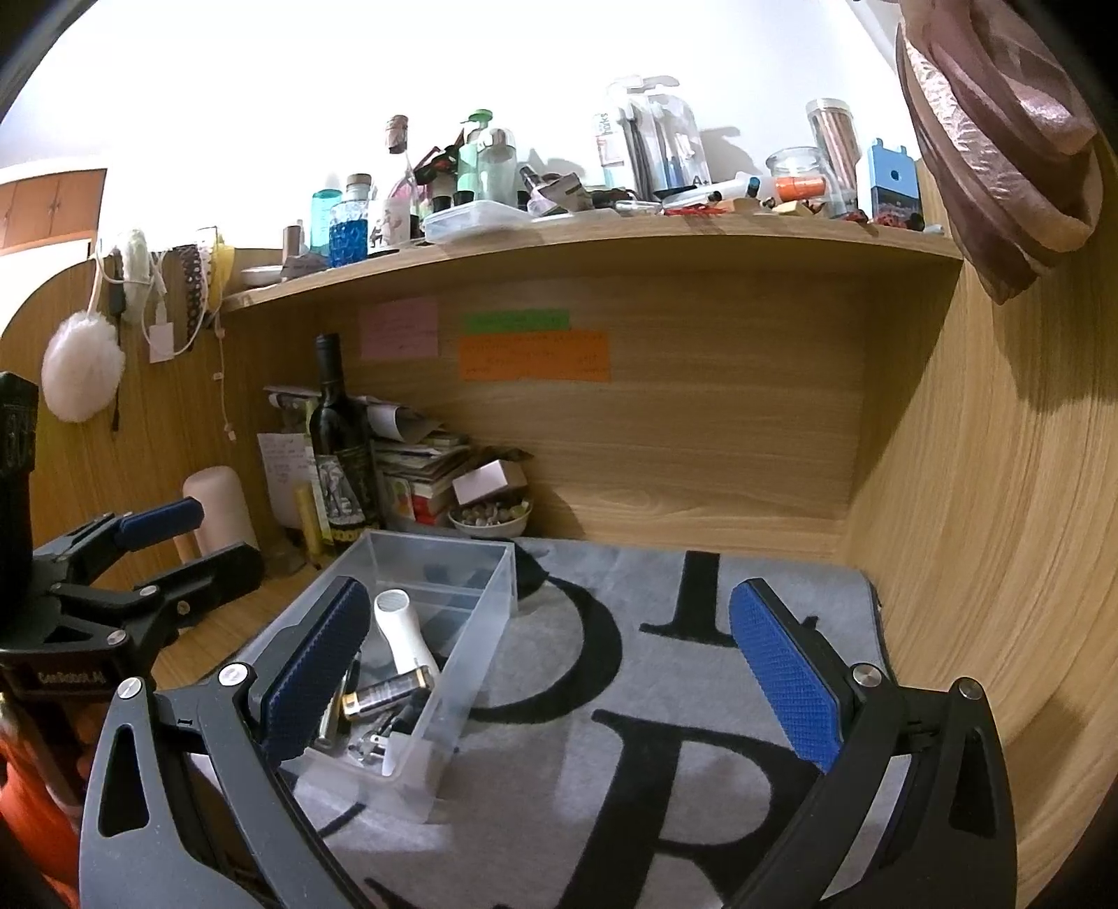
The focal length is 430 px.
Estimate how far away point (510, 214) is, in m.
0.28
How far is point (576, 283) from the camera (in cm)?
48.8
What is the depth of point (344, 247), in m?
0.37
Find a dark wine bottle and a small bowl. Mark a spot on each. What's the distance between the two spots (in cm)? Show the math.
Dark wine bottle: pixel (339, 437), depth ≈ 44.8 cm
Small bowl: pixel (514, 525), depth ≈ 52.9 cm
Difference in the image plane ≈ 22.1 cm
Depth difference = 52.9 - 44.8 = 8.1 cm
Total distance = √(difference in the image plane² + depth difference²) = √(22.1² + 8.1²) = 23.5 cm
